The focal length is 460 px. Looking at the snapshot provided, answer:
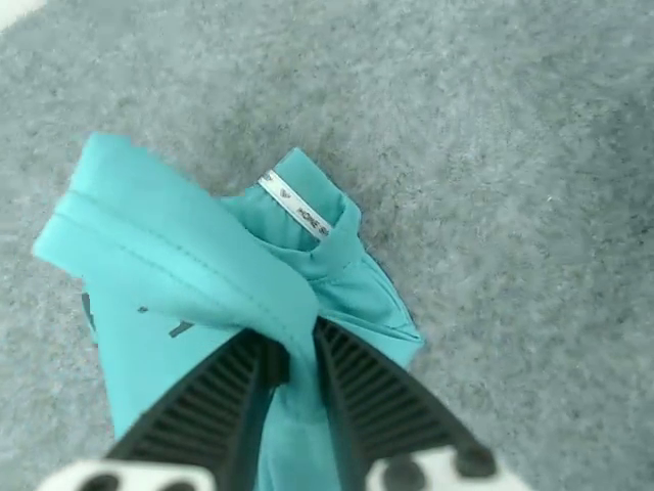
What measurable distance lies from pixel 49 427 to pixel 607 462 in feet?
0.93

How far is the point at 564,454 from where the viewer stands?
23.3 centimetres

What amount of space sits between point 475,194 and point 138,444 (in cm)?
23.1

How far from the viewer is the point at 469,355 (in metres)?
0.24

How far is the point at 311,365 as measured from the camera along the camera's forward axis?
126mm

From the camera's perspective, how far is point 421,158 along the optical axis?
27.3cm

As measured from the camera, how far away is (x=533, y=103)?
0.28 meters

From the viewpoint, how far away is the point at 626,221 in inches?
10.42

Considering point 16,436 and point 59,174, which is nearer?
point 16,436

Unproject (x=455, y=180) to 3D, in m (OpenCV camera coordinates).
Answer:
(0.076, -0.039, 0.270)

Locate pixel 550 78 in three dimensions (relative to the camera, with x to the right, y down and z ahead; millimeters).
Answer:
(140, -104, 288)

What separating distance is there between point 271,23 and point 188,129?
0.09m

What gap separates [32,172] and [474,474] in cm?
28.8

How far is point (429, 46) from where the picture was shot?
0.29 meters

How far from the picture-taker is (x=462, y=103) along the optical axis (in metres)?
0.28

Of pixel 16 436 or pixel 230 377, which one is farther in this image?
pixel 16 436

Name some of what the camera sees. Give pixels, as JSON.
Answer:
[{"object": "teal shirt", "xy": [195, 277]}]
